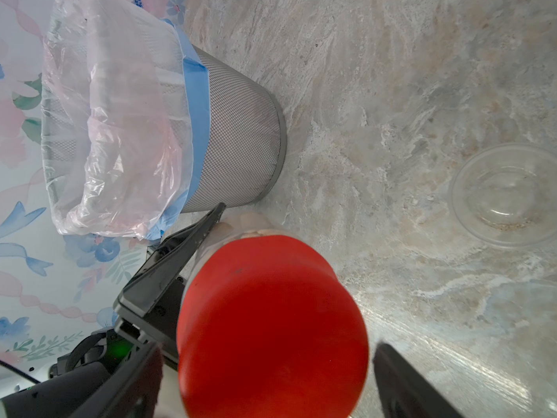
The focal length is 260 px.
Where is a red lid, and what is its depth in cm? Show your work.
Position in the image: (273, 346)
Opposite edges: (177, 338), (367, 338)
Apparent span = 367 - 177 = 190 px
Physical span ~ 6.2 cm
Distance from the camera = focal length * physical span / apparent span = 260 * 6.2 / 190 = 8.5 cm
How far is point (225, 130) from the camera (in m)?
0.342
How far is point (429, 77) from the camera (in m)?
0.308
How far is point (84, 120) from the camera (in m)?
0.400
